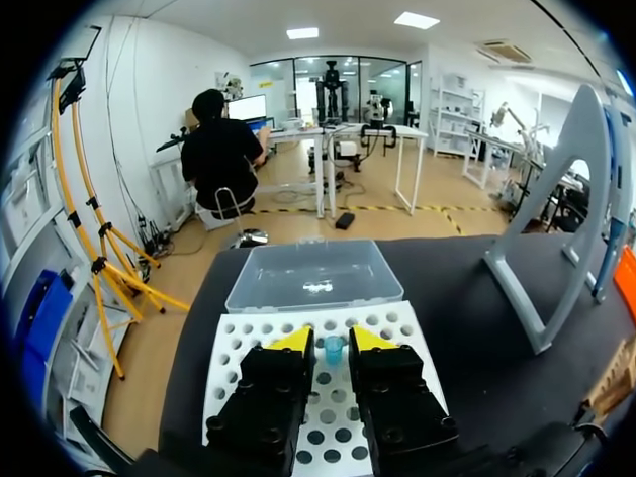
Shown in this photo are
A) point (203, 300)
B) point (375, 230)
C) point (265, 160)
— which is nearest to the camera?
point (203, 300)

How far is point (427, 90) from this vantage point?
3.258 metres

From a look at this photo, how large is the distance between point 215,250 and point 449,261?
1.663 meters

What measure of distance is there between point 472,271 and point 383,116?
127.3 centimetres

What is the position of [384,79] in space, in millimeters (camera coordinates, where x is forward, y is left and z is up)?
(4109, -1587, 4033)

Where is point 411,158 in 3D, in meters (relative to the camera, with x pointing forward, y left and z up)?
(3.306, -1.593, 1.418)

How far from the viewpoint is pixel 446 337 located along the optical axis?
0.535 ft

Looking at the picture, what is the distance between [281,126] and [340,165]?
1608 millimetres

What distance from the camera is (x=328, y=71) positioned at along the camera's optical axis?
2172mm

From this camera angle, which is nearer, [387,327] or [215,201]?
[387,327]

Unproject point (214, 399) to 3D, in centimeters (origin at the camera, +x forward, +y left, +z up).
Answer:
(8.1, 5.7, -8.5)

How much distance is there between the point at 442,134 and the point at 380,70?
7.844ft

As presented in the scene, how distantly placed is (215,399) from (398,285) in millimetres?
143

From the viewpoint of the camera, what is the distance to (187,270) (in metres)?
1.412

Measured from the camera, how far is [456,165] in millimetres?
3132

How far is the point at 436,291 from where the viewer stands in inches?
8.24

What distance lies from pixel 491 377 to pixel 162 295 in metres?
1.347

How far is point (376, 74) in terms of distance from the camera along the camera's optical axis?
4.050 m

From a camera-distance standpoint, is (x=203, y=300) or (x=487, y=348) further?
(x=203, y=300)

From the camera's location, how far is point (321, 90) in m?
2.346

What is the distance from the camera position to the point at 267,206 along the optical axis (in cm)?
209.3

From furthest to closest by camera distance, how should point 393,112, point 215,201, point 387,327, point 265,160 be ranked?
1. point 393,112
2. point 265,160
3. point 215,201
4. point 387,327

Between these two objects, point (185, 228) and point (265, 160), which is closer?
point (185, 228)
